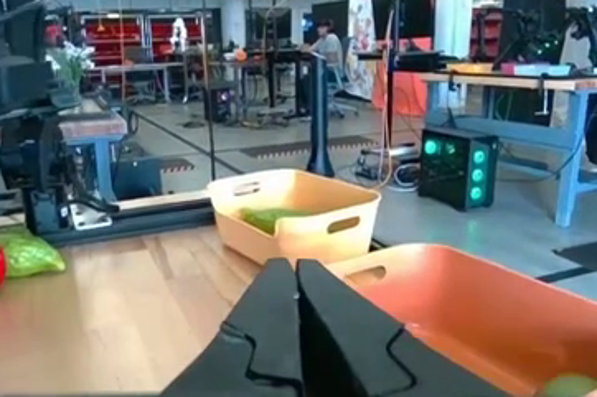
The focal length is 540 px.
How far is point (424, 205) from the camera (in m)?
3.871
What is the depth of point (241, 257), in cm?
66.0
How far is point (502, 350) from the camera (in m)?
0.407
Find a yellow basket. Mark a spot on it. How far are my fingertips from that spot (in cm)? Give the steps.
Where the fingertips would meet: at (291, 289), depth ≈ 10.9 cm
Yellow basket: at (327, 238), depth ≈ 57.5 cm
Ahead = object depth - fingertip depth = 57.5 - 10.9 = 46.6 cm
Right of the fingertips ≈ 8.4 cm
Down from the fingertips ≈ 2.4 cm
Distance = √(ahead² + right² + down²) = √(46.6² + 8.4² + 2.4²) = 47.4 cm
